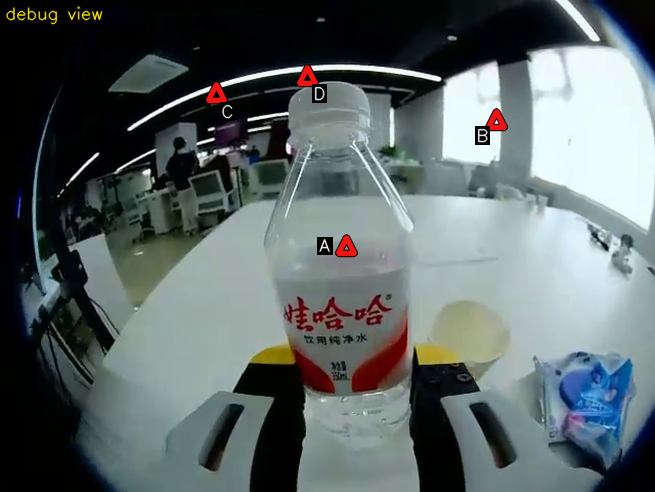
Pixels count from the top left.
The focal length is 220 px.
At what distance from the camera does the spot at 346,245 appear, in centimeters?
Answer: Approx. 7 centimetres.
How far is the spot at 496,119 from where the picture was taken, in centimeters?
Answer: Approx. 222 centimetres.
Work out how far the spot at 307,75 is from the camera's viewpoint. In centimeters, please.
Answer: Approx. 345 centimetres.
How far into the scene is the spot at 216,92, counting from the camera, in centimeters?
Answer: Approx. 319 centimetres.
